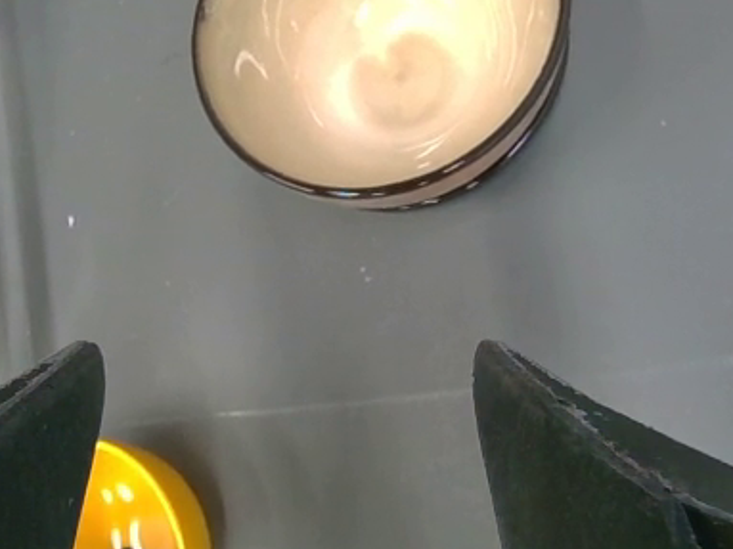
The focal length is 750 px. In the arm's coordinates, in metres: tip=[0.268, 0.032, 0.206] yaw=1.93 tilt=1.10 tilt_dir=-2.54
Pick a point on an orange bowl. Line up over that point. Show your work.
Orange bowl: pixel (142, 507)
Spot straight below the gripper: (485, 373)
Gap right in the image ≈ -0.157 m
Gap up in the image ≈ -0.063 m
Image right, in the arm's axes = (cos(yaw), sin(yaw)) = (cos(1.93), sin(1.93)) = (-0.352, 0.936)
Image up, in the arm's axes = (-sin(yaw), cos(yaw)) = (-0.936, -0.352)
Move = gap right × image right + gap up × image up = -0.157 × (-0.352, 0.936) + (-0.063) × (-0.936, -0.352) = (0.114, -0.125) m
New position = tip + move = (0.268, 0.032) + (0.114, -0.125) = (0.382, -0.093) m
Distance to move = √(0.114² + (-0.125)²) = 0.169 m
Lined up before the move (within 0.02 m)? 0.169 ≥ 0.02, so no
